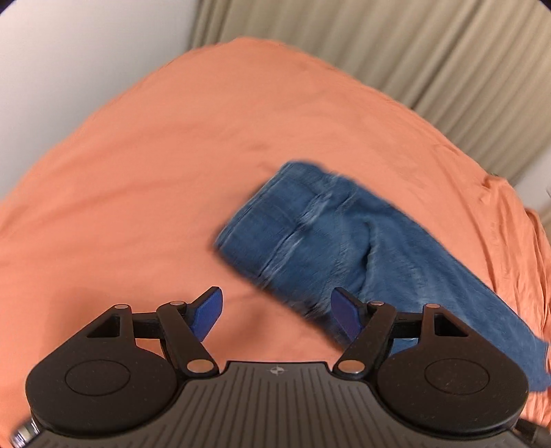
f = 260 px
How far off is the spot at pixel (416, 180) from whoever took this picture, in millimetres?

About 490 millimeters.

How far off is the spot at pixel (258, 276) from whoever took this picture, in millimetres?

About 224 millimeters.

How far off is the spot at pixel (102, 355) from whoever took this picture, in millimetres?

About 57 millimeters.

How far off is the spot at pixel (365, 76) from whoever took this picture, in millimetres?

About 1210 millimeters.

